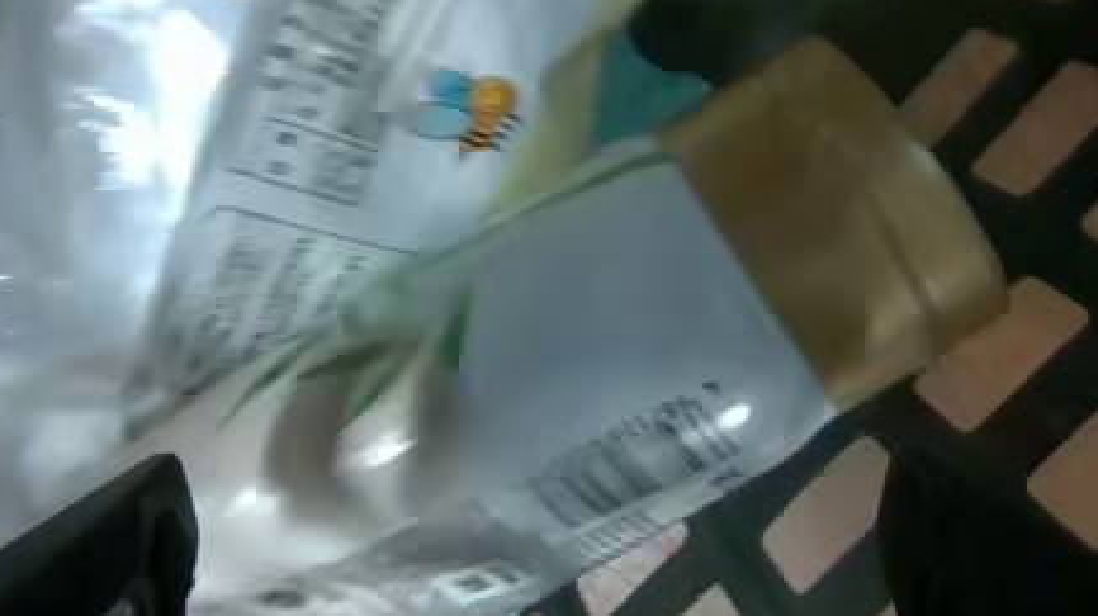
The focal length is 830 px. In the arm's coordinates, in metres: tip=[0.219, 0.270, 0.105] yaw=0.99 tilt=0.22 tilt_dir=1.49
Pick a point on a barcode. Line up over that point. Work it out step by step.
Barcode: pixel (668, 444)
Spot straight below the gripper: (515, 424)
Error right in the image ≈ 0.019 m
Error up in the image ≈ -0.001 m
Image right, in the arm's axes = (cos(yaw), sin(yaw)) = (cos(0.99), sin(0.99)) = (0.549, 0.836)
Image up, in the arm's axes = (-sin(yaw), cos(yaw)) = (-0.836, 0.549)
Move = error right * image right + error up * image up = 0.019 * (0.549, 0.836) + (-0.001) * (-0.836, 0.549) = (0.011, 0.015) m
Goal = tip + move = (0.219, 0.270) + (0.011, 0.015) = (0.230, 0.285) m
Distance to move = sqrt(0.011^2 + 0.015^2) = 0.019 m
Already lined up (within 0.02 m)? 0.019 < 0.02, so yes
